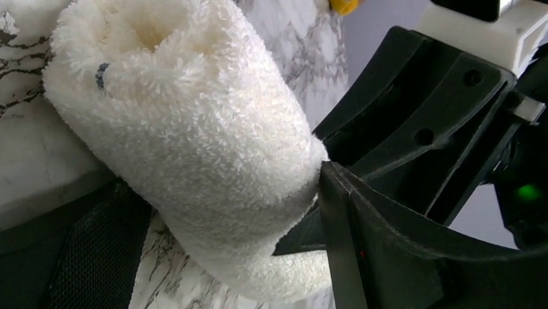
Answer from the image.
**Does reaching the towel located at (167, 90) mean moving the hand left or right?**
left

